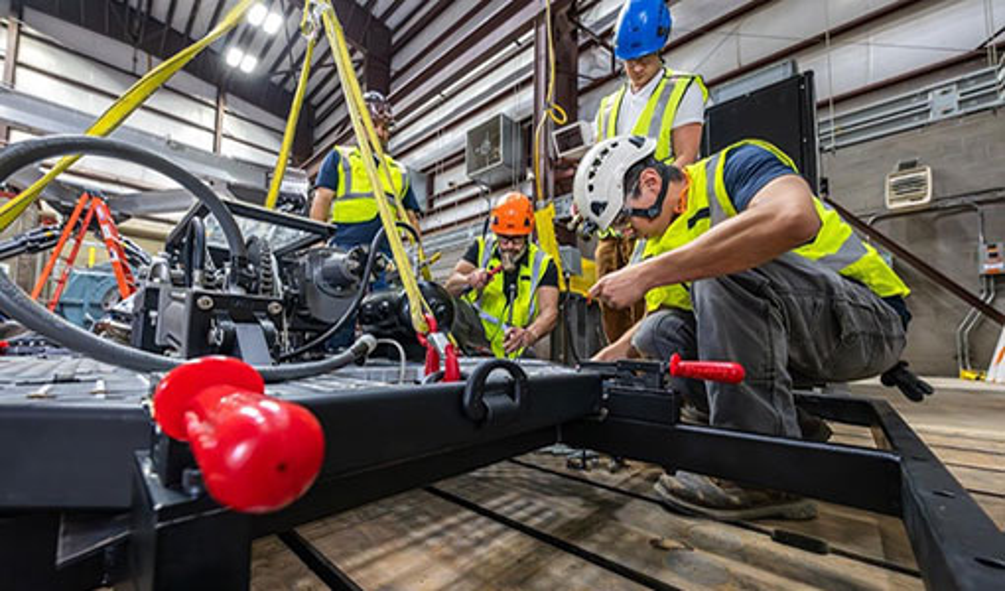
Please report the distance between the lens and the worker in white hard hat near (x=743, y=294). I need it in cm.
~98.2 centimetres.
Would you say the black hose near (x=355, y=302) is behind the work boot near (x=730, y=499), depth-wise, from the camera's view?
Yes.
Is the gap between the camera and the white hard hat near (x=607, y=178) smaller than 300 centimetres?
Yes.
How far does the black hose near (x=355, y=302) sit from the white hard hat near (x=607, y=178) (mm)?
~629 millimetres.
